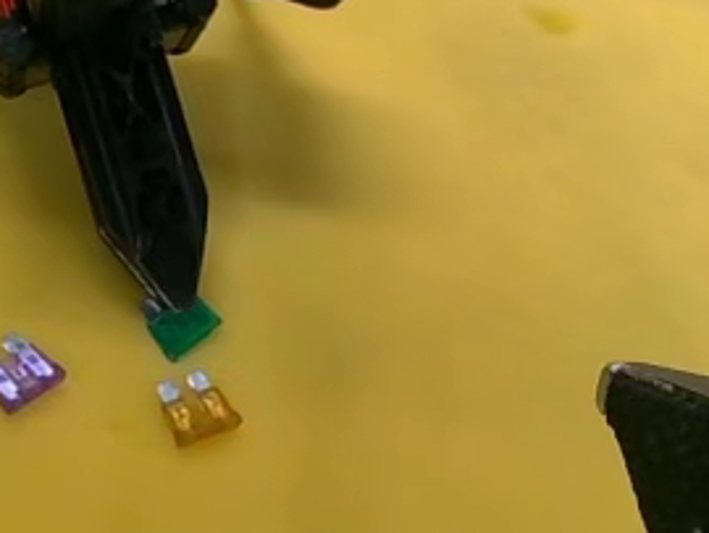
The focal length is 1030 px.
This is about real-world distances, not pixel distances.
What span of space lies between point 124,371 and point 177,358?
0.01 meters

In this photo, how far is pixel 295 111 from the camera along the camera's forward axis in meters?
0.33

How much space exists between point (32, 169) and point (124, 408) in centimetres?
7.6

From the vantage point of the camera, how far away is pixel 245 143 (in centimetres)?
31.4

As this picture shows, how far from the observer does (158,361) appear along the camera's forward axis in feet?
0.85

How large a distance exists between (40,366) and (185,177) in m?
0.06

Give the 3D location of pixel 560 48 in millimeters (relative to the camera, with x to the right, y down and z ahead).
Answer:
(76, -82, 415)

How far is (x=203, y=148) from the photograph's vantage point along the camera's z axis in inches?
12.05

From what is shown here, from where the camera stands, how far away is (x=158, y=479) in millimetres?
242

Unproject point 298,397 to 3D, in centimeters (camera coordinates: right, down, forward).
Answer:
(-1.5, 3.4, 27.2)

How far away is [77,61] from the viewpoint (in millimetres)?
255

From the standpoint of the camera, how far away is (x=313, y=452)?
10.40 inches

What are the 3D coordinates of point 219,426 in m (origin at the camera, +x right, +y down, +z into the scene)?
(-0.033, 0.039, 0.253)

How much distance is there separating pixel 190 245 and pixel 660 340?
0.512ft

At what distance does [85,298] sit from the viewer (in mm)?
262

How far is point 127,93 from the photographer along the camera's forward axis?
0.26 metres
